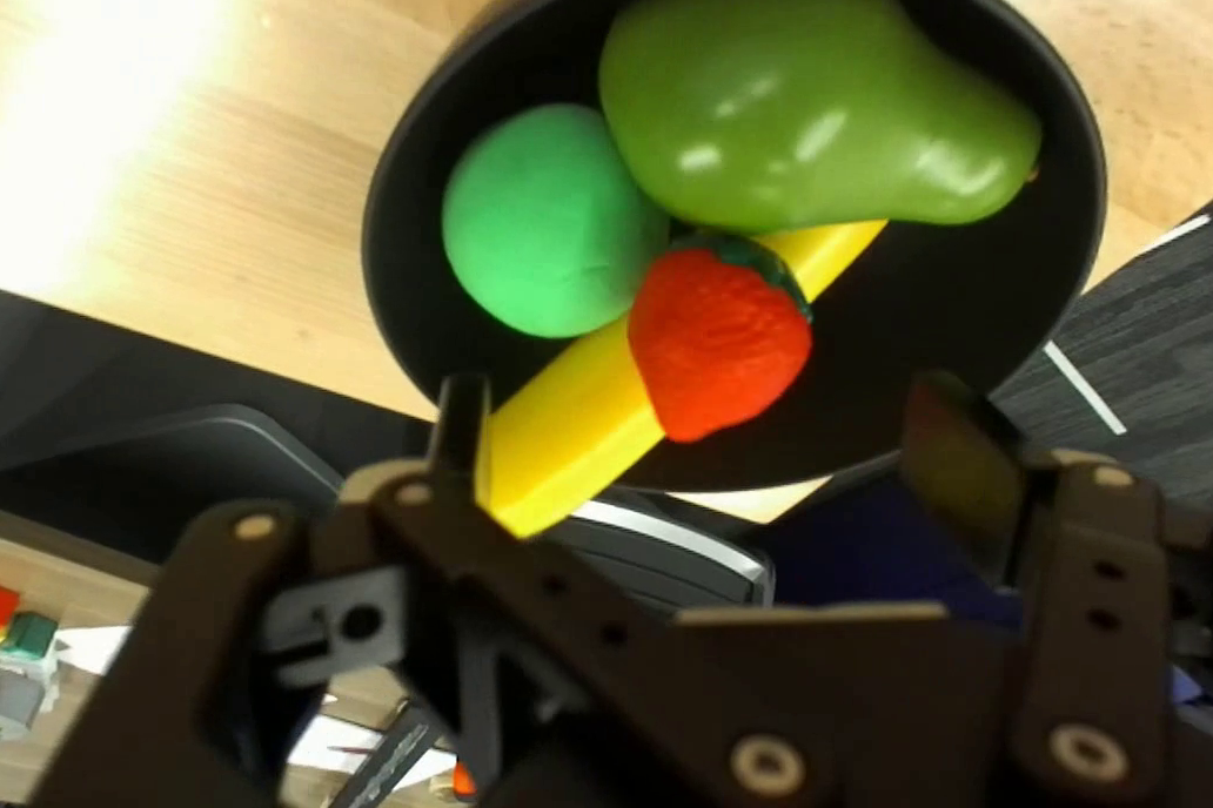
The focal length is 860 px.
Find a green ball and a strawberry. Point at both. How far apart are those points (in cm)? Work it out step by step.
Green ball: pixel (554, 221), depth ≈ 20.7 cm
Strawberry: pixel (718, 344), depth ≈ 18.9 cm
Difference in the image plane ≈ 4.8 cm
Depth difference = 20.7 − 18.9 = 1.8 cm
Distance = √(difference in the image plane² + depth difference²) = √(4.8² + 1.8²) = 5.1 cm
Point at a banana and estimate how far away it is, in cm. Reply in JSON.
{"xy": [583, 421], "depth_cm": 23.3}
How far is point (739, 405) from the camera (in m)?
0.197
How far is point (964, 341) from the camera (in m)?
0.231
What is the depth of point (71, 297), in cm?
31.3
